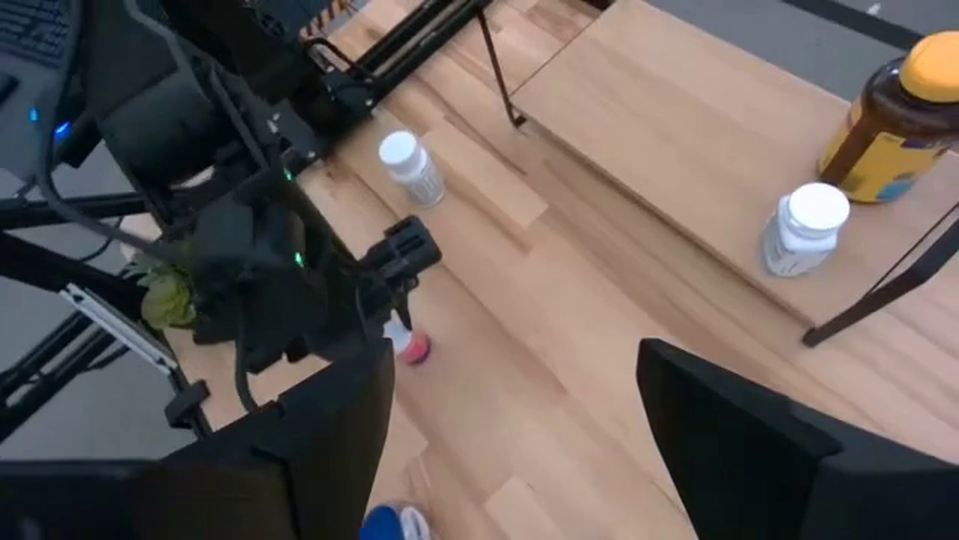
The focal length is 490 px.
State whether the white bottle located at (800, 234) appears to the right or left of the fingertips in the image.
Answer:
Right
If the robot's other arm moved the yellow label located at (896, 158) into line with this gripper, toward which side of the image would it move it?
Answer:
Left
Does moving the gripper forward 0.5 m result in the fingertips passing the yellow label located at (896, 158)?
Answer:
Yes
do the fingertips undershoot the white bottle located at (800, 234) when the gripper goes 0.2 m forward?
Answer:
Yes
